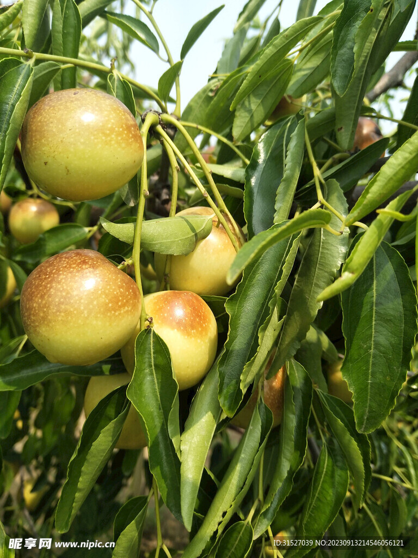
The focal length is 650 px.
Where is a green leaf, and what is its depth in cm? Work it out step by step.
Location: (159, 412)
Endpoints: (145, 330), (179, 519)
Apparent span = √((179 - 145)² + (519 - 330)²) = 192 px
Actual span ≈ 5.7 cm
Depth = focal length · actual span / apparent span = 650 · 5.7 / 192 = 19.3 cm
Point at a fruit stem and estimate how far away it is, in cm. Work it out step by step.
Location: (140, 212)
Endpoints: (140, 329), (150, 112)
Apparent span = √((150 - 140)² + (329 - 112)²) = 217 px
Actual span ≈ 7.0 cm
Depth = focal length · actual span / apparent span = 650 · 7.0 / 217 = 21.0 cm
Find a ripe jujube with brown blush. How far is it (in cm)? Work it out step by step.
Location: (80, 144)
Endpoints: (22, 135), (143, 153)
Apparent span = √((143 - 22)² + (153 - 135)²) = 122 px
Actual span ≈ 3.7 cm
Depth = focal length · actual span / apparent span = 650 · 3.7 / 122 = 19.7 cm
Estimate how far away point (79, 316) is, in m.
0.192
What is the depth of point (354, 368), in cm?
19.4
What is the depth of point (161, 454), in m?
0.193
